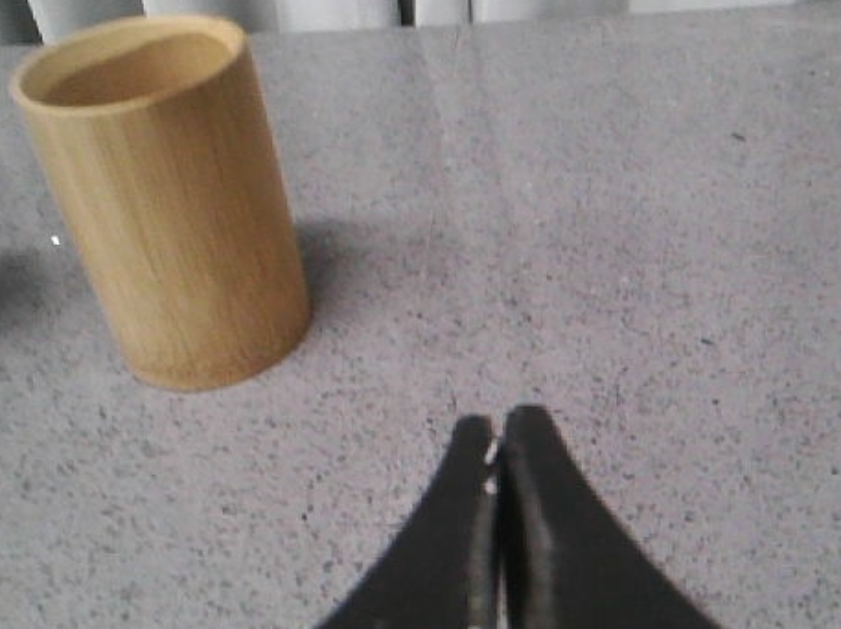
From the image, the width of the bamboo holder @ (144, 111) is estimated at 3.0 in.
